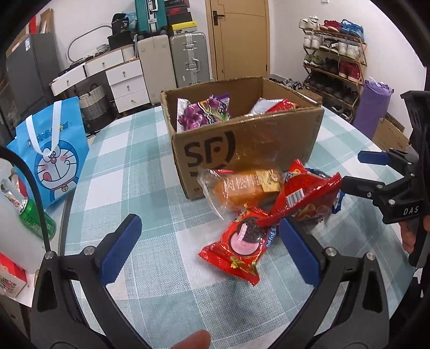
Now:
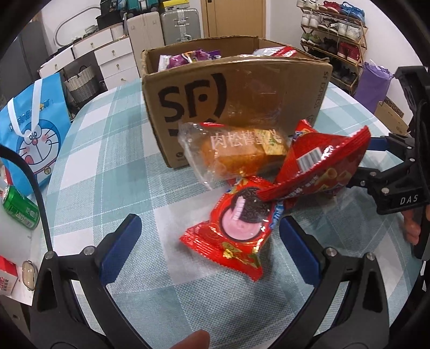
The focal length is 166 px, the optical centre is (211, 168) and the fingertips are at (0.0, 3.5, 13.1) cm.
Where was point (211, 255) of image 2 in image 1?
[221, 266]
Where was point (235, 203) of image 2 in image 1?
[239, 228]
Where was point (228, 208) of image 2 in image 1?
[235, 232]
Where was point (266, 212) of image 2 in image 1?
[262, 235]
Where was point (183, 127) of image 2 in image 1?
[202, 173]
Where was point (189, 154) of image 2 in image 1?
[206, 193]
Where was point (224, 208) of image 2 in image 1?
[232, 232]
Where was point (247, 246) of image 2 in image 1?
[248, 259]
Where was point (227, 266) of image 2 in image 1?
[233, 275]
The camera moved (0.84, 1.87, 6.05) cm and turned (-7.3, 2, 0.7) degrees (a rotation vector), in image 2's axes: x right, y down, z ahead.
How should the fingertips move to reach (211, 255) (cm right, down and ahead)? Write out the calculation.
Same point in image 1: (221, 266)
Lens distortion: too large to triangulate
Estimated depth ≈ 14.8 cm
Right of the camera ≈ 0.0 cm
Down from the camera ≈ 8.6 cm
From the fingertips = (right, down, depth) - fingertips = (0.0, 8.6, 14.8) - (0.0, 3.5, 13.1) = (0.0, 5.1, 1.7) cm
Is that point where the fingertips would close? no
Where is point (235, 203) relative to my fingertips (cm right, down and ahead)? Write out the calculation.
Same point in image 1: (239, 228)
Lens distortion: small
Without the rotation = (239, 228) rotated by (7.3, -2, -0.7) degrees = (233, 204)
Disparity in x = 233 - 235 = -2 px, too small to triangulate
Estimated depth ≈ 16.4 cm
Right of the camera = (x - centre x) × depth / focal length = (235 - 211) × 16.4 / 166 = 2.4 cm
Down from the camera = (y - centre y) × depth / focal length = (203 - 168) × 16.4 / 166 = 3.5 cm
From the fingertips = (right, down, depth) - fingertips = (2.4, 3.5, 16.4) - (0.0, 3.5, 13.1) = (2.4, 0.0, 3.3) cm
Is that point where the fingertips would close? no
